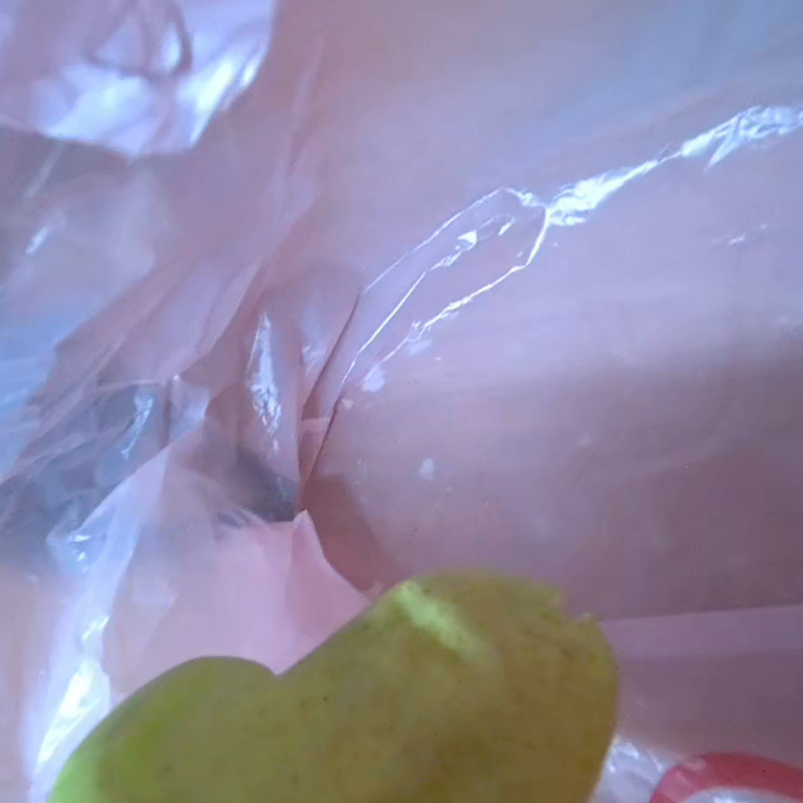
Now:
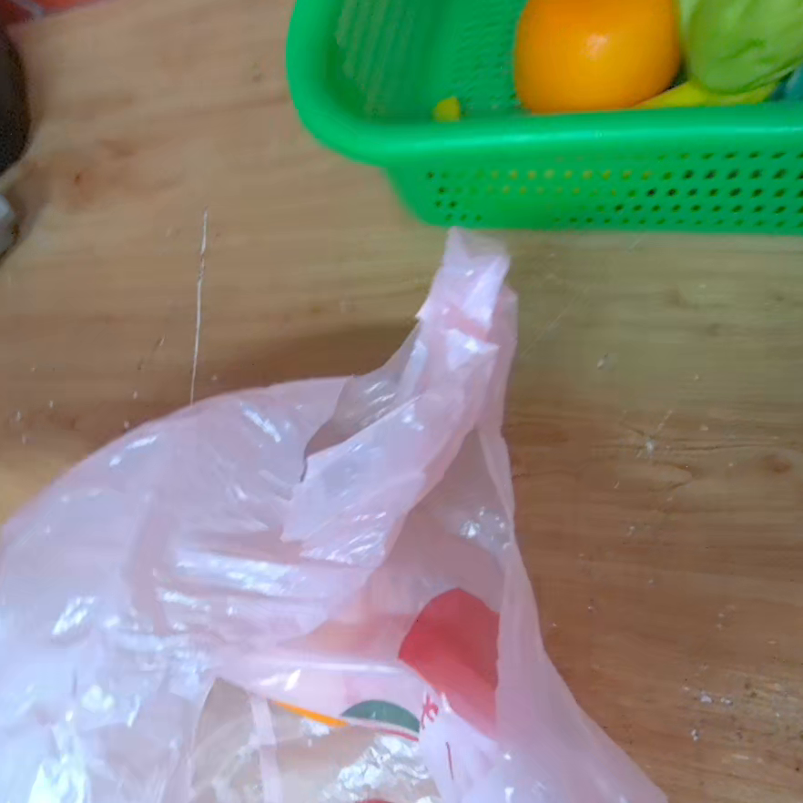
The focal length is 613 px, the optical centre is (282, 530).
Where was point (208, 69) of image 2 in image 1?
out of view
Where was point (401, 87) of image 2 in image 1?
out of view
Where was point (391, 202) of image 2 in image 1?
out of view
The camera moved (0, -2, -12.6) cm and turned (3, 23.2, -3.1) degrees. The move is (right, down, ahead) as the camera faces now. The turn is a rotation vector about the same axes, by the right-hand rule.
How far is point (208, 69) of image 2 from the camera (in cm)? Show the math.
Match in image 1: out of view, so can't triangulate
Depth by eye ≈ 43.4 cm
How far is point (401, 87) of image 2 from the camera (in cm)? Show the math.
Match in image 1: out of view, so can't triangulate
Depth by eye ≈ 33.5 cm
